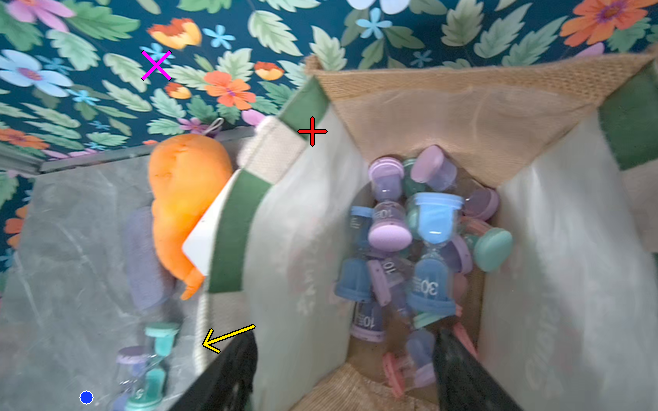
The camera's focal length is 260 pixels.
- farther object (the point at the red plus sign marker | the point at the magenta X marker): The point at the magenta X marker.
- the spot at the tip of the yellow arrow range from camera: 14.8 centimetres.
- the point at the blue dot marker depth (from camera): 43.4 centimetres.
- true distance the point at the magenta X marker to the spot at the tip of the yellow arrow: 35.0 centimetres.
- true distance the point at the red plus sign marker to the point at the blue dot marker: 56.5 centimetres.
